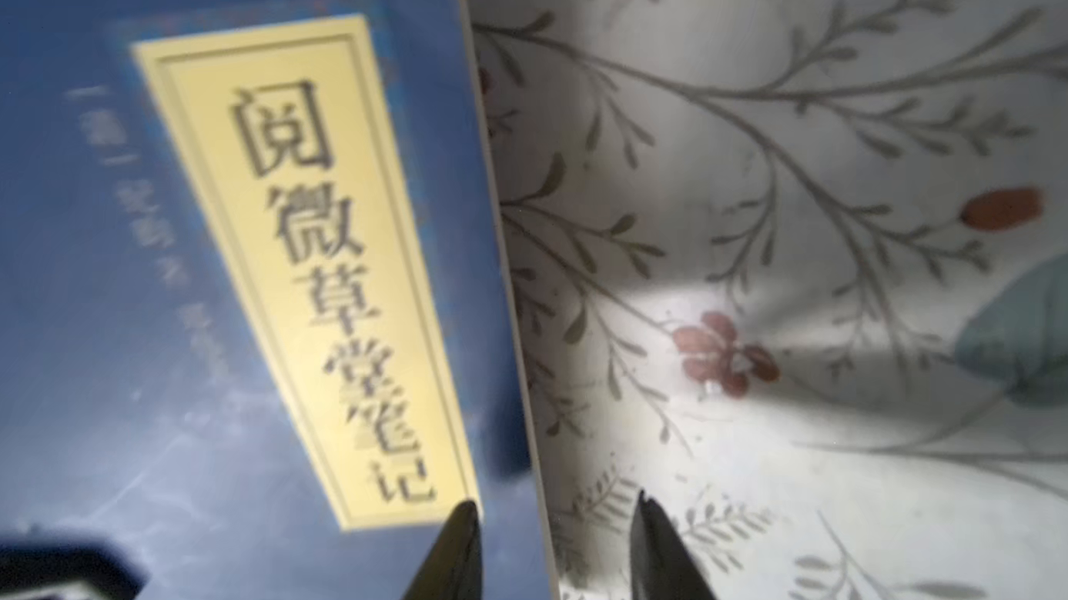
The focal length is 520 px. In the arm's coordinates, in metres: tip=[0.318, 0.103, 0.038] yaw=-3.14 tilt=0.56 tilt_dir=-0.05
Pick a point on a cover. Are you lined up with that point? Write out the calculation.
Cover: pixel (86, 267)
Going straight down, the gripper lands at: (646, 414)
Offset right in the picture ≈ -0.070 m
Offset up in the picture ≈ 0.047 m
Picture right, in the arm's axes = (cos(yaw), sin(yaw)) = (cos(-3.14), sin(-3.14)) = (-1.000, -0.002)
Picture up, in the arm's axes = (-sin(yaw), cos(yaw)) = (0.002, -1.000)
Move = offset right × picture right + offset up × picture up = -0.070 × (-1.000, -0.002) + 0.047 × (0.002, -1.000) = (0.070, -0.047) m
Target = tip + move = (0.318, 0.103) + (0.070, -0.047) = (0.388, 0.056) m
Distance to move = √(0.070² + (-0.047)²) = 0.084 m
Lined up (within 0.02 m)? 0.084 ≥ 0.02, so no
